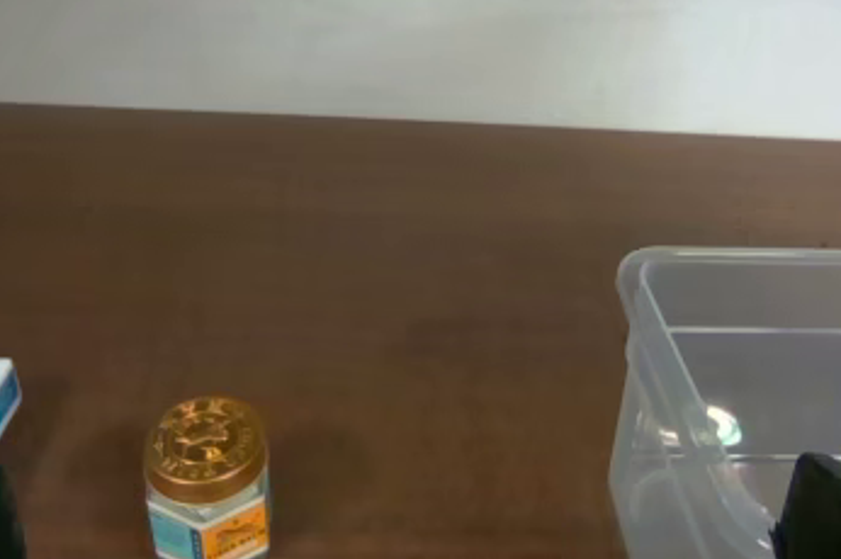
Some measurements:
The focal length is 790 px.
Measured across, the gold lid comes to four centimetres.
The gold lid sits twenty-five centimetres from the camera.
